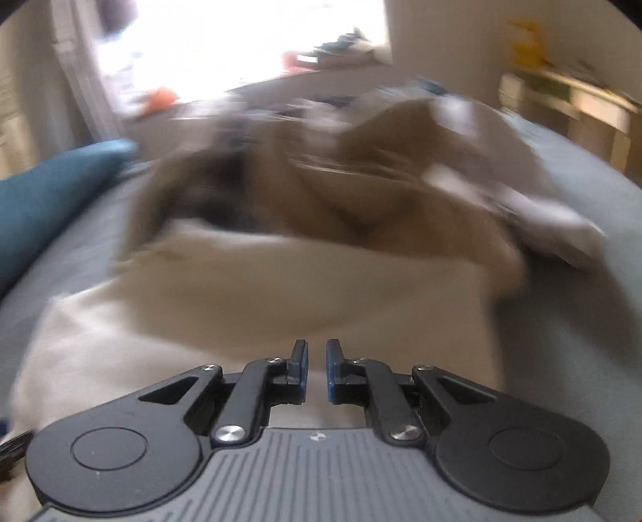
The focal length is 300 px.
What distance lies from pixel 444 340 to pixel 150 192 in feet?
0.952

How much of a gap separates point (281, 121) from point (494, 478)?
23.5 centimetres

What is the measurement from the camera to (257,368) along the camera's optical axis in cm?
8.5

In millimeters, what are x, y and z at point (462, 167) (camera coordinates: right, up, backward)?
(145, 110, -265)

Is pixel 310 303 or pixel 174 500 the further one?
pixel 310 303

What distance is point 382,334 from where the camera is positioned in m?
0.175

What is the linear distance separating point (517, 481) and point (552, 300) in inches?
9.58

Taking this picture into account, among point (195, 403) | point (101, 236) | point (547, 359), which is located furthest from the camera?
point (101, 236)

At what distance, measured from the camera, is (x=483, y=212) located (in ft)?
0.679

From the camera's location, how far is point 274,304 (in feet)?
0.648

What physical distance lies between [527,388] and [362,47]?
1.680 meters

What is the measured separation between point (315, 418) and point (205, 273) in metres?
0.131

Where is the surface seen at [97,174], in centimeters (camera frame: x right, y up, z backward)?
(-63.9, 29.1, -64.7)

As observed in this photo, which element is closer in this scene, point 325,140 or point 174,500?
point 174,500

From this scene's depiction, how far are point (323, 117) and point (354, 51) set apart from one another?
1.484 metres

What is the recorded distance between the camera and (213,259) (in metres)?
0.199

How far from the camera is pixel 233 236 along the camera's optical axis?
0.683ft

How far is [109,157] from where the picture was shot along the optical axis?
0.683m

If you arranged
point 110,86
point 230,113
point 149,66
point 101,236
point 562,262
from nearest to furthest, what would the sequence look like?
point 562,262
point 230,113
point 101,236
point 110,86
point 149,66

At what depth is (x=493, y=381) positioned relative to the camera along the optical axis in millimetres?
152

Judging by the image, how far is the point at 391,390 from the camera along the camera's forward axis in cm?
7.3

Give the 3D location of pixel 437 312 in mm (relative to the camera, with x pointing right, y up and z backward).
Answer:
(71, -22, -168)

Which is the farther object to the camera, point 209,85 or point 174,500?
point 209,85
